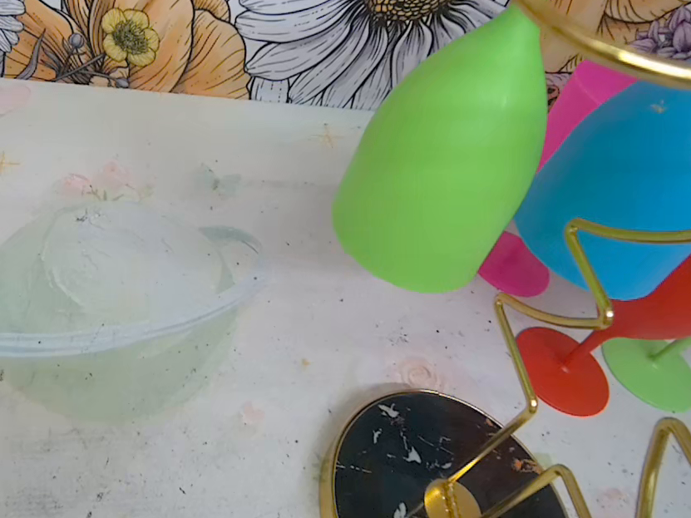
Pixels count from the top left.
What's the depth to point <81, 156>, in cm? Leave out the unit.

47.5

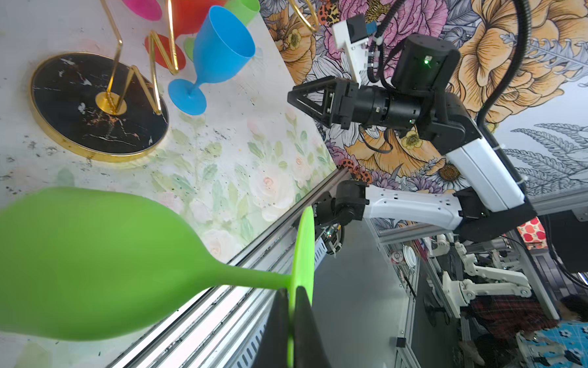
What's the depth to point <61, 60>, in cm? Leave out the unit.

28.5

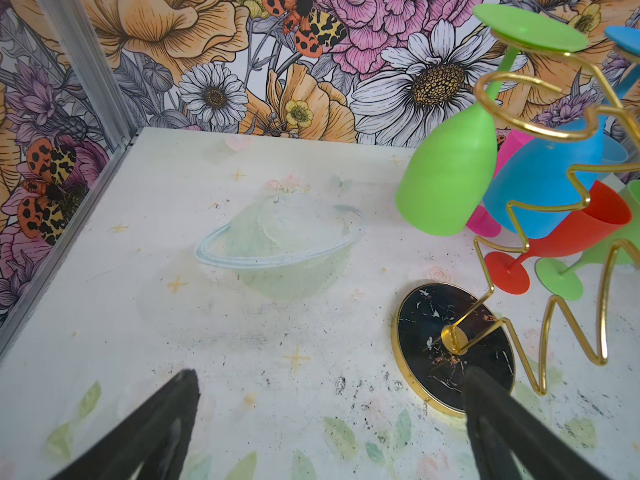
What's the depth to point <311, 291>, in cm? Leave out the unit.

38.8

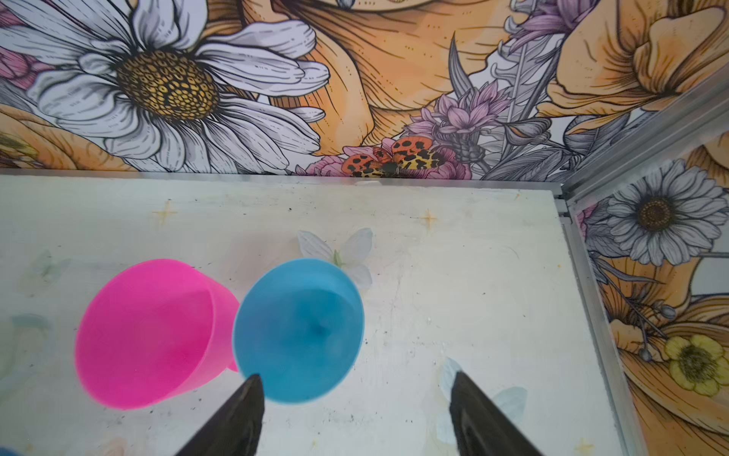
What's the depth to point <658, 16>, in cm? Leave out the unit.

21.2

